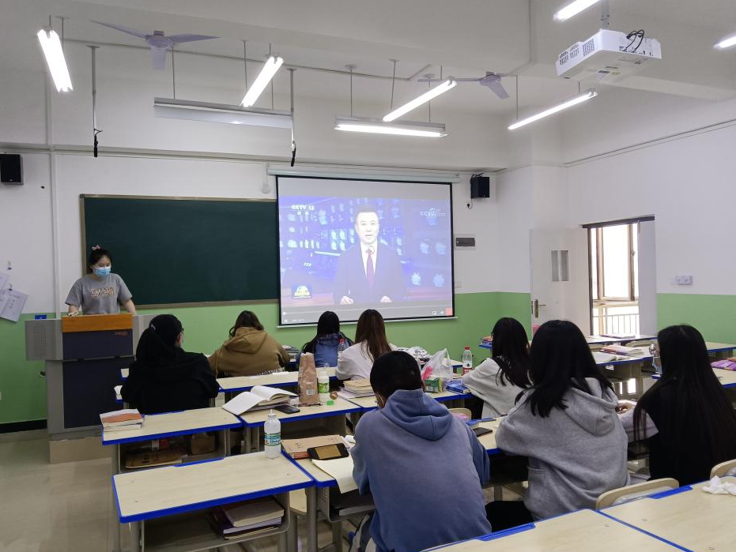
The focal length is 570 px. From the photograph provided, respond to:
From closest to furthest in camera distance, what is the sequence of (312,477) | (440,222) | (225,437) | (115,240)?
1. (312,477)
2. (225,437)
3. (115,240)
4. (440,222)

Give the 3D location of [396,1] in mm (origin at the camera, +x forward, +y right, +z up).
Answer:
(4379, 215, 2095)

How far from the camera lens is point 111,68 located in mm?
5795

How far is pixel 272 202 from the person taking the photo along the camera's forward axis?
22.8ft

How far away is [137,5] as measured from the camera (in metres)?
3.67

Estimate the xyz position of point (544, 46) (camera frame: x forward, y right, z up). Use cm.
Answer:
(483, 147, 192)

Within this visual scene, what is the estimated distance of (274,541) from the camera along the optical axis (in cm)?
333

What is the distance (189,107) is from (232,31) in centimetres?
133

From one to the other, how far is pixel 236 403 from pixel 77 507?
1.61m

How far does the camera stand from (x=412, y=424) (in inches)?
76.1

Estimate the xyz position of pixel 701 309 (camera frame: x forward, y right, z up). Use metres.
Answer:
(6.24, 3.60, -0.36)

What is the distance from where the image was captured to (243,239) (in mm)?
6800

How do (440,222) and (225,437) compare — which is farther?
(440,222)

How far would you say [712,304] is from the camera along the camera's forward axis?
6131 millimetres

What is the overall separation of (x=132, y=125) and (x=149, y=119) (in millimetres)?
185

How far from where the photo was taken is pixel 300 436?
3533mm

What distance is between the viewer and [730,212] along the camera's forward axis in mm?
5963

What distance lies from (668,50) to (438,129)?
88.7 inches

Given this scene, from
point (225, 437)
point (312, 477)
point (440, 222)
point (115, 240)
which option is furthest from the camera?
point (440, 222)

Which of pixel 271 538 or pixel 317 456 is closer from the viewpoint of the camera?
pixel 317 456

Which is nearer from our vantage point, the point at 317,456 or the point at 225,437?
the point at 317,456

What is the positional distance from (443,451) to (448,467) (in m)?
0.05

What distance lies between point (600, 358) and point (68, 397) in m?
4.65
